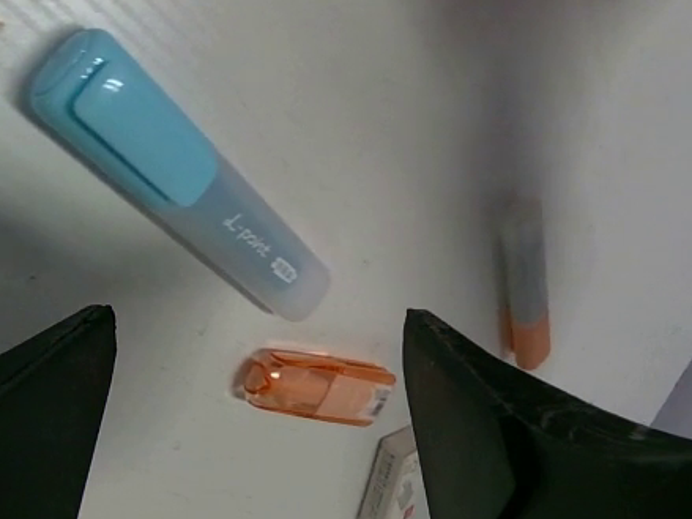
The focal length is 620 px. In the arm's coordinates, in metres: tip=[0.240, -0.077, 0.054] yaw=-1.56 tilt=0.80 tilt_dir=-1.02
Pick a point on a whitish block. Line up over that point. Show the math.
Whitish block: at (391, 481)
Where the gripper would land: (160, 255)
Gap right in the picture ≈ 0.106 m
Gap up in the picture ≈ -0.164 m
Picture right, in the arm's axes = (cos(yaw), sin(yaw)) = (cos(-1.56), sin(-1.56)) = (0.011, -1.000)
Picture up, in the arm's axes = (-sin(yaw), cos(yaw)) = (1.000, 0.011)
Move = gap right × picture right + gap up × picture up = 0.106 × (0.011, -1.000) + (-0.164) × (1.000, 0.011) = (-0.163, -0.108) m
Goal = tip + move = (0.240, -0.077) + (-0.163, -0.108) = (0.077, -0.185) m
Length of the move = √((-0.163)² + (-0.108)²) = 0.196 m
Lined up to begin with (within 0.02 m)? 0.196 ≥ 0.02, so no
